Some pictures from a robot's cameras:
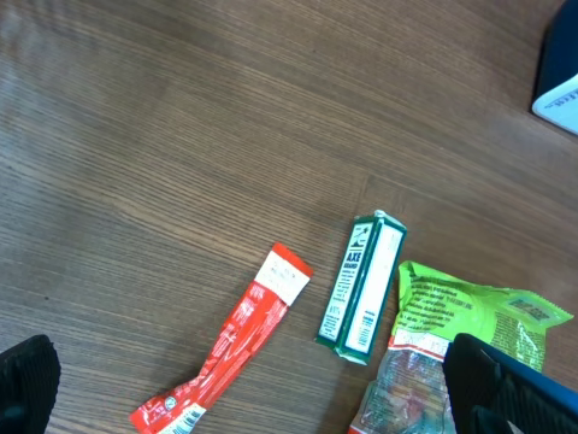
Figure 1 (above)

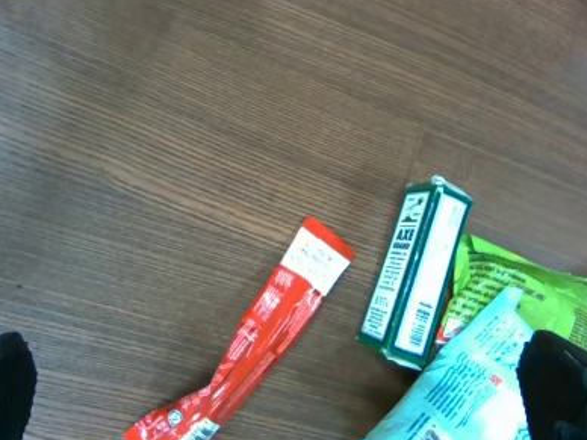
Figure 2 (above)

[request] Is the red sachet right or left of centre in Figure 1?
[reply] left
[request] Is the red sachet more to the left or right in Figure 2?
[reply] left
